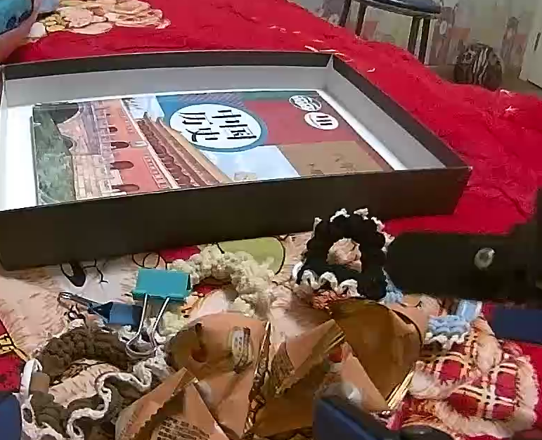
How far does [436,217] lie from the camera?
0.37 m

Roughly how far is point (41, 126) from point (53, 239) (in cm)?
15.5

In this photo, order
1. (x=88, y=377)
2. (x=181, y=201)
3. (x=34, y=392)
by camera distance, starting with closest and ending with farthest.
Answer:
(x=34, y=392), (x=88, y=377), (x=181, y=201)

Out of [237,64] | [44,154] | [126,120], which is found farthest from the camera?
[237,64]

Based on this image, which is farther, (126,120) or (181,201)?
(126,120)

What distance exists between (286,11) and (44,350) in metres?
0.71

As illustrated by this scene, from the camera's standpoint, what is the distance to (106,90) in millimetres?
434

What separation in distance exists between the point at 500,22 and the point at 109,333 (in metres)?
2.80

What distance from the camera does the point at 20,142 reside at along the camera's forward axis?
13.97 inches

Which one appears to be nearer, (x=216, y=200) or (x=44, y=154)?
(x=216, y=200)

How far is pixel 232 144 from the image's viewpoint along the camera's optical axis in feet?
1.31

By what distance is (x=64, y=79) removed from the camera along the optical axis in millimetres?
417

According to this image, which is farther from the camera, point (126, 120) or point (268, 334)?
point (126, 120)

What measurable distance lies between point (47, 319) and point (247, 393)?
0.11 meters

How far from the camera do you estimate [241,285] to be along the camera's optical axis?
265mm

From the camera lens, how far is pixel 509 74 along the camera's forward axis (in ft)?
9.06

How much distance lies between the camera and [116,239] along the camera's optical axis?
279 mm

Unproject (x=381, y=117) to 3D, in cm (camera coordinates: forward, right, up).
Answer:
(45.8, 10.1, 9.2)

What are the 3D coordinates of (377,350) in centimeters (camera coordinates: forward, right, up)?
(22.6, 4.9, -5.7)

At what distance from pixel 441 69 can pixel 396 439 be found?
250.2 cm

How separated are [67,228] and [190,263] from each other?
0.07 meters

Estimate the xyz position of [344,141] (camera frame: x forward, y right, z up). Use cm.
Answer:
(43.4, 6.2, 6.6)

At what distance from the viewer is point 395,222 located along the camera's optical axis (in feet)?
1.16
